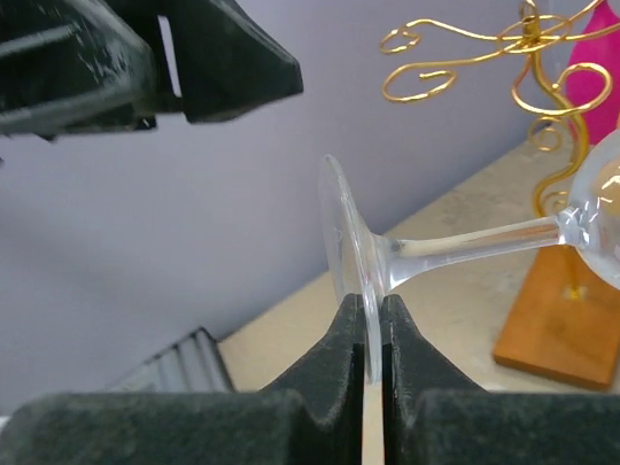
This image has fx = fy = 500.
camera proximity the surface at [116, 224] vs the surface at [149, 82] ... surface at [149, 82]
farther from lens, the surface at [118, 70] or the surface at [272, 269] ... surface at [272, 269]
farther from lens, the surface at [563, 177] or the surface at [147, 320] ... surface at [147, 320]
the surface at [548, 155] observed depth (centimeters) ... 76.0
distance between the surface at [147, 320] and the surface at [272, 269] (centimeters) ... 19.2
